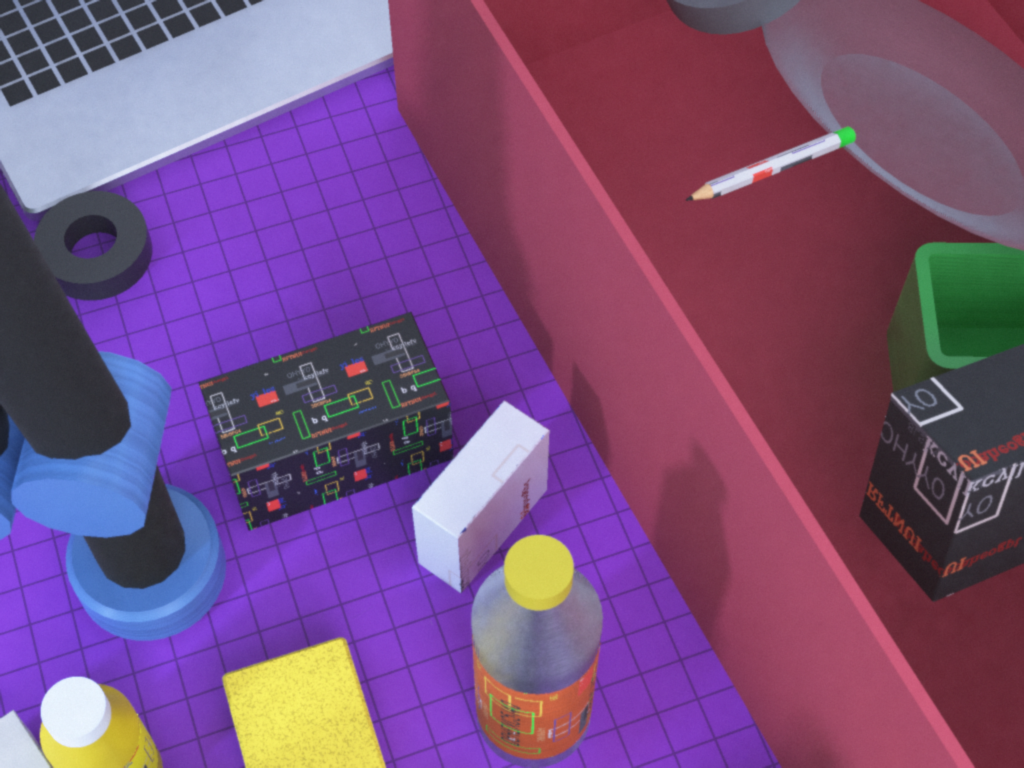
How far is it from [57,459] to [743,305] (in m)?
0.437

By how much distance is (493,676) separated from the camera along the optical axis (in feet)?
2.565

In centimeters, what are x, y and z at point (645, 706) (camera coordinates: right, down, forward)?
(7.1, 17.1, 89.7)

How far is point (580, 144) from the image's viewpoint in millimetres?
1078

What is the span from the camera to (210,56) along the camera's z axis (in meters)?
1.102

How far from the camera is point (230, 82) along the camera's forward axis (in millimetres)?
1091

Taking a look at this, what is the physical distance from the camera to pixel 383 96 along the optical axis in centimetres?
110.1

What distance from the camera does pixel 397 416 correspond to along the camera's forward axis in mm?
903

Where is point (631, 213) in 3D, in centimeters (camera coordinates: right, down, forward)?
(7.4, -10.6, 105.1)

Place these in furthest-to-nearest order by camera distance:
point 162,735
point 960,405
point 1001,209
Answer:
1. point 1001,209
2. point 162,735
3. point 960,405

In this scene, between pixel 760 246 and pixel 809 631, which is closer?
pixel 809 631

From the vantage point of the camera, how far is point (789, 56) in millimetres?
953

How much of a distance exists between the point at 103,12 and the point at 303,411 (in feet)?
1.224

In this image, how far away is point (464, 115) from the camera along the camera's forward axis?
0.949 meters

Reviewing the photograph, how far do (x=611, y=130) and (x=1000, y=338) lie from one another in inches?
10.87

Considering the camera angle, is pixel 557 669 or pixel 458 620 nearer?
pixel 557 669

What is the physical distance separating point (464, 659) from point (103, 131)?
1.377ft
